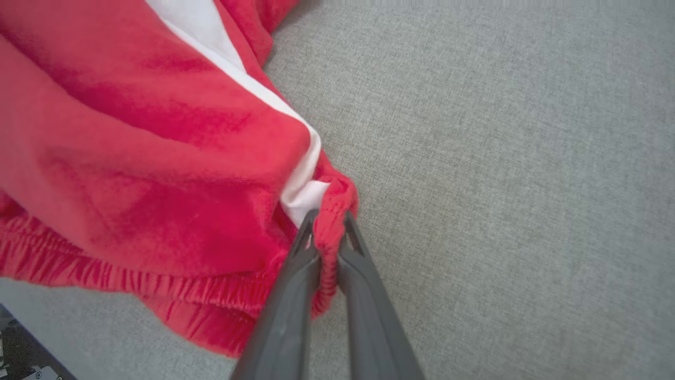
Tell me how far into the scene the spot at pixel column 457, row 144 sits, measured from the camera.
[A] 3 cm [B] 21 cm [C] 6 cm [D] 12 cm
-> [D] 12 cm
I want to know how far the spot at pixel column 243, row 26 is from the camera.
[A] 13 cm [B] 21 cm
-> [A] 13 cm
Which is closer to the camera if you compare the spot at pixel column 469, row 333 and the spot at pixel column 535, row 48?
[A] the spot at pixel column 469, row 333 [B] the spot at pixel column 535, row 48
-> [A] the spot at pixel column 469, row 333
